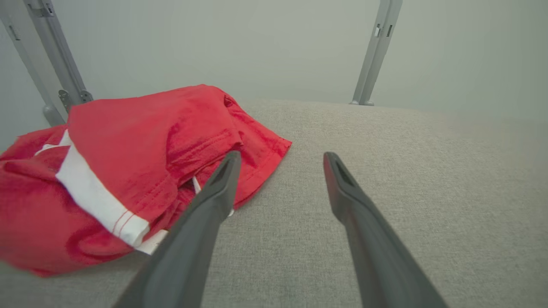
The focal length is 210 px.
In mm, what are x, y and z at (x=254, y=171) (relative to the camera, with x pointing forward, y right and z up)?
(213, -22, -25)

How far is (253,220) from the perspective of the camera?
0.189 metres

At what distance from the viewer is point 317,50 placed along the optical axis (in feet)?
2.162

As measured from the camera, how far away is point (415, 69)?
2.344ft

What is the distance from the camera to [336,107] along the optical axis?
1.267 feet

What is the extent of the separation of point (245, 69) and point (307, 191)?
22.17 inches

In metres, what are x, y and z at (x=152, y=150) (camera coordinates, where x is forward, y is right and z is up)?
(0.156, -0.094, -0.003)

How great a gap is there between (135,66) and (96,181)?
2.134 ft

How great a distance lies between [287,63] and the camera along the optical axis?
0.677 metres

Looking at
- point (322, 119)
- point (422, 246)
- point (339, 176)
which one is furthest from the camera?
point (322, 119)

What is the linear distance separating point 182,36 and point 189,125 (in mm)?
545

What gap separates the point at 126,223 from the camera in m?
0.123

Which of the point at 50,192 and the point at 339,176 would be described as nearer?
the point at 339,176

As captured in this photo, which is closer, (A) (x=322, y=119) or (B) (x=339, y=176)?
(B) (x=339, y=176)

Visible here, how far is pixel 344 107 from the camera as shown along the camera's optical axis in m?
0.388

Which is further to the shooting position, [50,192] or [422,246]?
[422,246]

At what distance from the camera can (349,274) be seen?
0.159 m

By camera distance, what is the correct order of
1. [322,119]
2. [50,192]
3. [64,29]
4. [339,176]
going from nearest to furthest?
1. [339,176]
2. [50,192]
3. [322,119]
4. [64,29]

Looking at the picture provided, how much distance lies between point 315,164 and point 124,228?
0.637ft

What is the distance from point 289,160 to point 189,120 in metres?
0.123

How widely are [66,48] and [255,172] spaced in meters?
0.772

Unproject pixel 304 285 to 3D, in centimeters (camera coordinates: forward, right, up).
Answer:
(15.3, 2.2, -10.3)

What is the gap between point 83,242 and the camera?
12.7 cm
